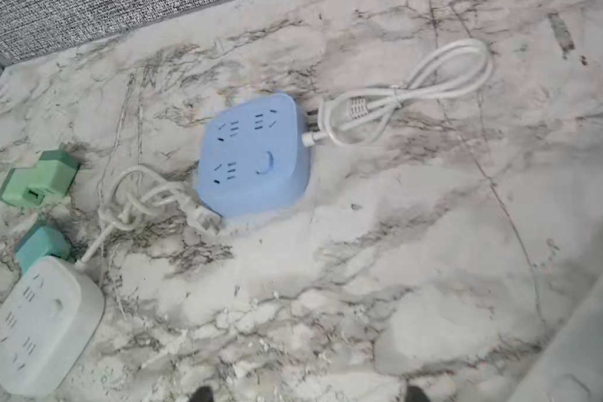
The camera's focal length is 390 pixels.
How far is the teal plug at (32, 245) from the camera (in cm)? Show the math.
Physical size ≈ 5.2 cm
Edges: (15, 251), (63, 236)
Apparent size = √((63 − 15)² + (251 − 236)²) = 50 px
Distance = focal length × physical size ÷ apparent size = 390 × 5.2 ÷ 50 = 40.6 cm
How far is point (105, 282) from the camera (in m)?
0.392
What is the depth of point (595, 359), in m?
0.221
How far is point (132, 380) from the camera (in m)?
0.330
